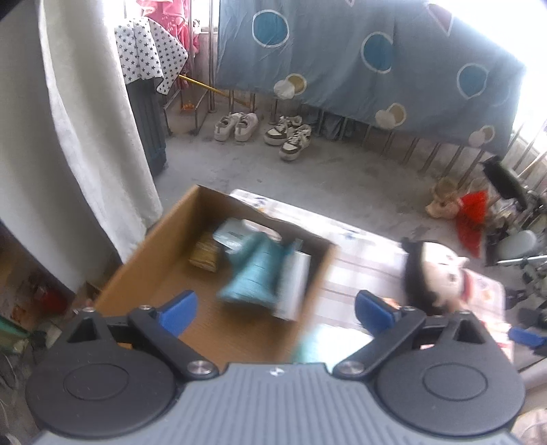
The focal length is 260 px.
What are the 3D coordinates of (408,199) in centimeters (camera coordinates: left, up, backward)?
(-75.3, 19.6, -130.3)

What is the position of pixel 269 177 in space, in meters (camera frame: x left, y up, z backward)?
(0.031, 0.283, -1.283)

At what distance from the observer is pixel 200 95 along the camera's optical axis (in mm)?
1526

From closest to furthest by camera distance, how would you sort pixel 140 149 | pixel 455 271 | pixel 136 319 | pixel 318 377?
1. pixel 318 377
2. pixel 136 319
3. pixel 455 271
4. pixel 140 149

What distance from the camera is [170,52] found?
852 millimetres

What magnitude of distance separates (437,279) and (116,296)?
1.852 feet

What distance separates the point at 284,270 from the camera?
43.3 cm

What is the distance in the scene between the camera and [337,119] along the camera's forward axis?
1413mm

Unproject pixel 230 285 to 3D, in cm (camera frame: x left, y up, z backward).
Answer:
(7.4, -8.7, -41.6)

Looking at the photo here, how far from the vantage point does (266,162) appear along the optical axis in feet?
4.444

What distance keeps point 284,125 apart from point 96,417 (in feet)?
5.059

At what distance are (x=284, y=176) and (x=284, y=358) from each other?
1.094 meters

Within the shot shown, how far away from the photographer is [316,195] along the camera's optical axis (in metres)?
1.243

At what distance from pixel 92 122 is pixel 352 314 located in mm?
836

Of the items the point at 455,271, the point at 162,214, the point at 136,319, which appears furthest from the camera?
the point at 162,214

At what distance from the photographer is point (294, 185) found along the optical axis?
1.272m

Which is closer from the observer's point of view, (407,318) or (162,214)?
(407,318)

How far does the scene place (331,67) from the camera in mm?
1126

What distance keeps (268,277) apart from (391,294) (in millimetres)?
267

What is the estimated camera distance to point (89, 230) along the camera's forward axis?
712 mm

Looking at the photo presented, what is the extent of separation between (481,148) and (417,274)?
4.309ft

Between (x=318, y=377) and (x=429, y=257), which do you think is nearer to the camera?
(x=318, y=377)

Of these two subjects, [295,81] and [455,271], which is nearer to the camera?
[455,271]
